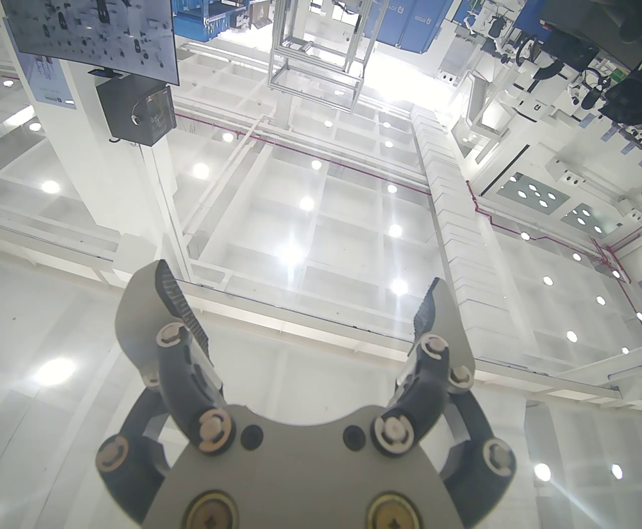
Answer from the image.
What is the distance between the camera and pixel (x=488, y=394) in feet?
=> around 9.6 feet
Looking at this photo, is pixel (x=389, y=383) or pixel (x=150, y=241) farther from where the picture was taken?
=> pixel (x=389, y=383)
Please tell me whether pixel (x=417, y=186) or pixel (x=346, y=280) is farther from the camera.
=> pixel (x=417, y=186)
